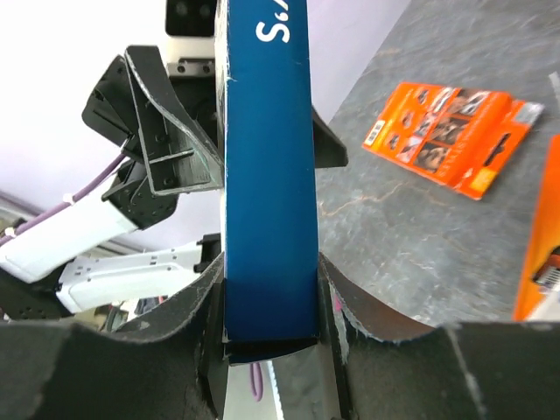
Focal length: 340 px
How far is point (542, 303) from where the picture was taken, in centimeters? 21.8 centimeters
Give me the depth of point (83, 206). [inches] 14.8 inches
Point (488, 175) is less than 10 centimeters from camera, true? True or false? false
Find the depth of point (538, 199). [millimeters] 277 millimeters
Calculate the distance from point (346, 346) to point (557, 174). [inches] 10.5 inches
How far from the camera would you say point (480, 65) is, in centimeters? 38.6 centimeters
